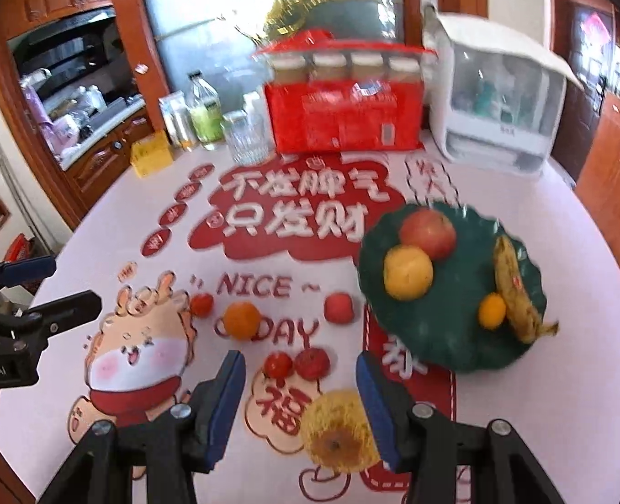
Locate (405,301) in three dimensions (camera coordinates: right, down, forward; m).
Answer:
(0.100, 0.050, 0.279)

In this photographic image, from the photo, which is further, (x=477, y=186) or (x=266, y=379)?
(x=477, y=186)

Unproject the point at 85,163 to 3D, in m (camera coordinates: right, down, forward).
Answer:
(-1.153, -0.504, 1.054)

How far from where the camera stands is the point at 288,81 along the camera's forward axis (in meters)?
0.410

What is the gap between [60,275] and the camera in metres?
0.388

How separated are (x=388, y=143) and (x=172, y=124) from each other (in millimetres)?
531

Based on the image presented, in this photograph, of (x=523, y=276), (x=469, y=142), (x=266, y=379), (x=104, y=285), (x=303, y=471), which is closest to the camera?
(x=303, y=471)

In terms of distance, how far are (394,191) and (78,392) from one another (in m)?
0.546

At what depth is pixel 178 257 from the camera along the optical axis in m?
0.371

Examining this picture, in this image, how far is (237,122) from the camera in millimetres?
562

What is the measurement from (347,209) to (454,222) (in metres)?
0.154

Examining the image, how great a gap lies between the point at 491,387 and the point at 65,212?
5.096ft

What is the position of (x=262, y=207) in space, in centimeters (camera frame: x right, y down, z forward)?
(-7.2, -6.9, 42.3)

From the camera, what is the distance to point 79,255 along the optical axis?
16.37 inches

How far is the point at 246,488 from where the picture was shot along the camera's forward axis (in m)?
0.173

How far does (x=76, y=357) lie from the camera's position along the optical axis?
267 mm

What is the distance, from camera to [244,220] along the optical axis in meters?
0.407

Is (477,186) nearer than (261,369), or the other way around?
(261,369)

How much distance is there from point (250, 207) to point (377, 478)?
1.287 ft

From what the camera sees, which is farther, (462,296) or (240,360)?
(462,296)

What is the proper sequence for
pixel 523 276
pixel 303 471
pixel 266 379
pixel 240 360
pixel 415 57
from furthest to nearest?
1. pixel 415 57
2. pixel 523 276
3. pixel 266 379
4. pixel 303 471
5. pixel 240 360

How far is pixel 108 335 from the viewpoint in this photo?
11.42 inches

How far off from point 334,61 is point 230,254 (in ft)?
1.189
